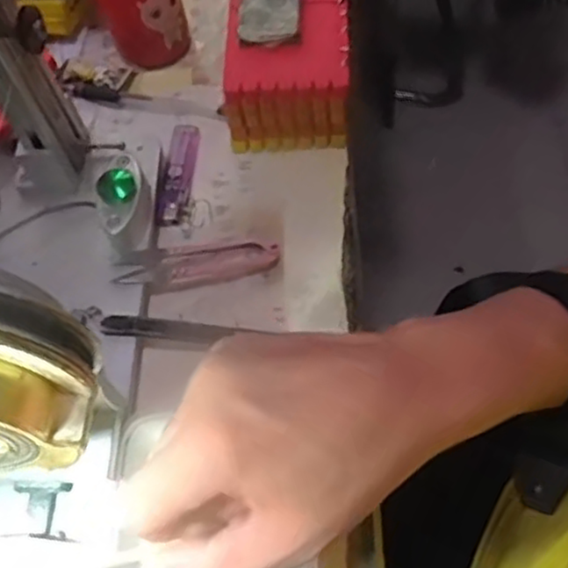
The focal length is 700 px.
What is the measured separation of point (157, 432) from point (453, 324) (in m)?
0.17

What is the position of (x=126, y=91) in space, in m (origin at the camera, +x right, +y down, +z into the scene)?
(-0.119, -0.147, 0.526)

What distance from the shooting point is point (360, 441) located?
280mm

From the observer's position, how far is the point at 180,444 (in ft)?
0.92

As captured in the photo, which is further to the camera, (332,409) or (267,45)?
(267,45)

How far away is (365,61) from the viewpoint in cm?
73.0

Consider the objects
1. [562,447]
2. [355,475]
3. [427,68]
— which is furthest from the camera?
[427,68]

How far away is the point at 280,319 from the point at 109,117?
0.21 meters

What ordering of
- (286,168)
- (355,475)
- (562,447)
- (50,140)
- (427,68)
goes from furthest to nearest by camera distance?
(427,68)
(286,168)
(50,140)
(562,447)
(355,475)

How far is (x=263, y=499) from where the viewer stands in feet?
0.90

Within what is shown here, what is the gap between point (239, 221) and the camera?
0.47 meters

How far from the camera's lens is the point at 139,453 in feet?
1.23

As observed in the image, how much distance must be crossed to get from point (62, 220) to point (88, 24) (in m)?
0.21

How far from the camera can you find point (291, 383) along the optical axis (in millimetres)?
287

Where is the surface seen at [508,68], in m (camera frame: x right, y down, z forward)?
(0.449, -0.430, 1.370)

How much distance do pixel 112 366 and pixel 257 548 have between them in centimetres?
16.1

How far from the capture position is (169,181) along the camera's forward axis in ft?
1.55

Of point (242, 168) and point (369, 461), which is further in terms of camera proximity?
point (242, 168)

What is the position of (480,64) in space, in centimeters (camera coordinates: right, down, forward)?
(38.6, -43.2, 134.6)

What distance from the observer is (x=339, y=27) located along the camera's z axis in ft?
1.51

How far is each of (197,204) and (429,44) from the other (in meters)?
0.96

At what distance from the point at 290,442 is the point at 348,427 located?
25mm

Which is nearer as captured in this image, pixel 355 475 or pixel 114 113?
pixel 355 475
